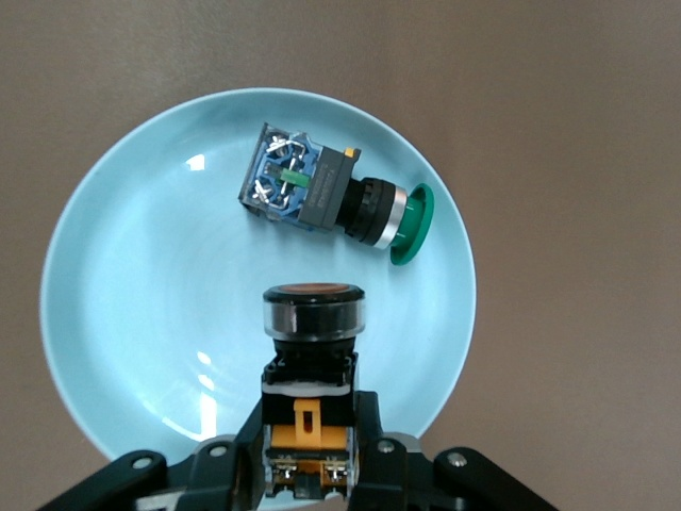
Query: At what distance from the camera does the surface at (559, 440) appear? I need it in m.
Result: The camera is 0.234 metres from the surface at (559, 440).
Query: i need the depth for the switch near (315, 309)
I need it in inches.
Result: Looks like 5.0 inches.
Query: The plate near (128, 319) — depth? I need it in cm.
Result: Somewhere near 17.8 centimetres.
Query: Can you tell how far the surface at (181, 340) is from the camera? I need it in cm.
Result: That's 18.4 centimetres.
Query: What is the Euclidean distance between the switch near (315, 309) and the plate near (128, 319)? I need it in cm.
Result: Approximately 10.0 centimetres.
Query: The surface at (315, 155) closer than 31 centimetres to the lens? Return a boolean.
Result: true
